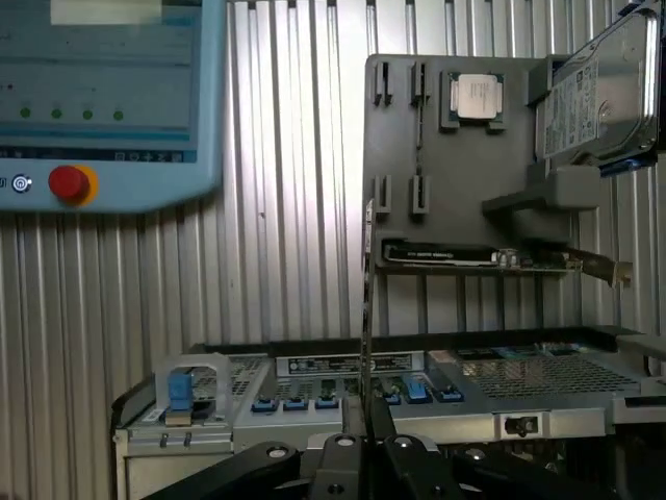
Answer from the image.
> Can you tell how far point 540,454 is from the camera?
39.6 centimetres
> distance from camera to point 26,251?
41.0 centimetres
> Say the depth of the tray at 458,167.
40.4 centimetres
